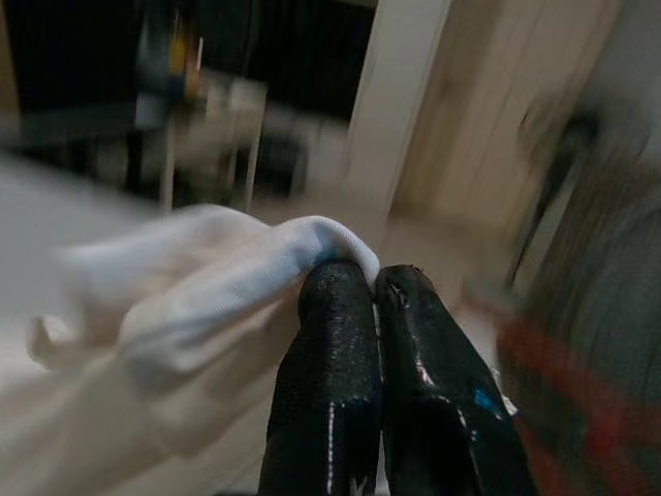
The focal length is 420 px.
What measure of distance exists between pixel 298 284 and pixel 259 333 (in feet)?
0.047

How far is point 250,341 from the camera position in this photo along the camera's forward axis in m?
0.094

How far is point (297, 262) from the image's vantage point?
0.292ft

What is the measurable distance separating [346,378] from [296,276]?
34mm

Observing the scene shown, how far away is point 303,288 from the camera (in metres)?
0.082

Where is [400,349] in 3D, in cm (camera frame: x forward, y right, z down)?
(6.5, 1.0, 1.6)

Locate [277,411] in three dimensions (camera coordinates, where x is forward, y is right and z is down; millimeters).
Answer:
(60, -8, 24)

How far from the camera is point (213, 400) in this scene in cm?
9.5

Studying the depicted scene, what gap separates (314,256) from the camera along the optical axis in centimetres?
9.0

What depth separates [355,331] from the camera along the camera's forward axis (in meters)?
0.068

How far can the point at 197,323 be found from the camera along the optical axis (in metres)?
0.086

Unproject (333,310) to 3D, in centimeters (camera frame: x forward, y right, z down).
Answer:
(7.1, 0.0, 1.1)

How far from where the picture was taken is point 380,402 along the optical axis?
6.1 centimetres

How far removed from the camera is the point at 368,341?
0.067m
